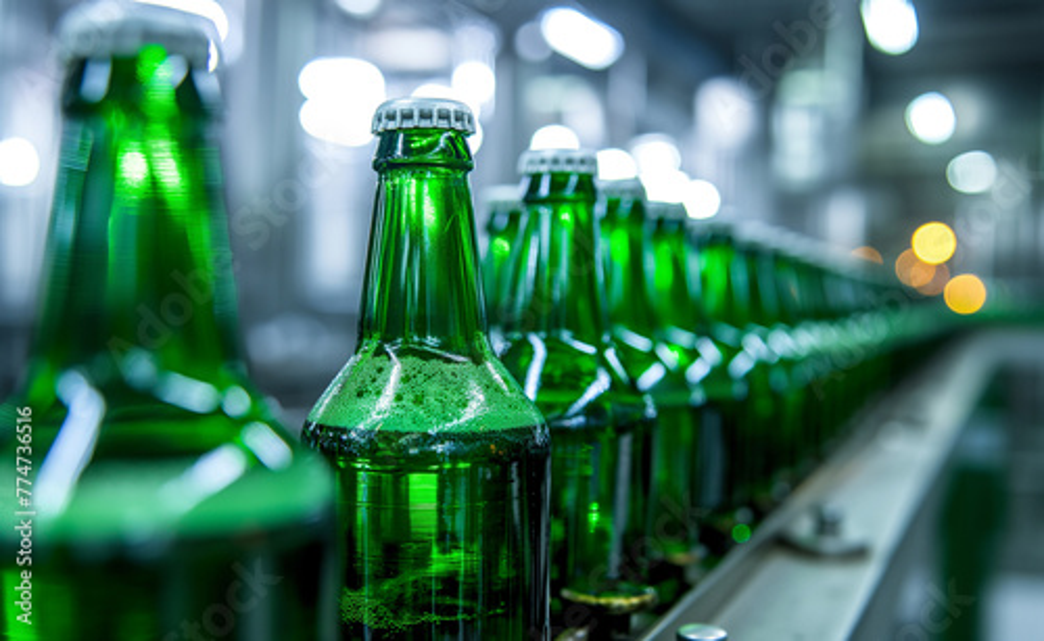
Q: What is the depth value of the bottle neck at pixel (138, 226)? A rough figure will do. Tell me briefly.
A: 35 cm, roughly.
Q: Tell me the distance between the crown cap with ridges at pixel (422, 115) and the bottle neck at pixel (138, 226). A rough figure will do. Tell me briefly.
A: Looks like 10 cm.
Q: Given 90 cm, is the green glass bottle at pixel (577, 393) nearer the camera than that? (Y/N)
A: Y
Q: camera to the spot at pixel (251, 437) longer than camera to the crown cap with ridges at pixel (422, 115)? (Y/N)
A: N
Q: For this image, determine the depth of the spot at pixel (199, 197). A rough figure will do. Tell me briefly.
A: It's roughly 36 cm from the lens.
Q: Which is further into the scene, the bottle shoulder at pixel (424, 393) or the spot at pixel (621, 537)? Tell me briefly.
A: The spot at pixel (621, 537), by depth.
Q: Length of the straight line joining the bottle shoulder at pixel (424, 393) and the green glass bottle at pixel (577, 393)? A rough figure will do. Tell me briefly.
A: Roughly 10 cm.
Q: quick q: the spot at pixel (188, 193) under 87 cm from the cam? (Y/N)
A: Y
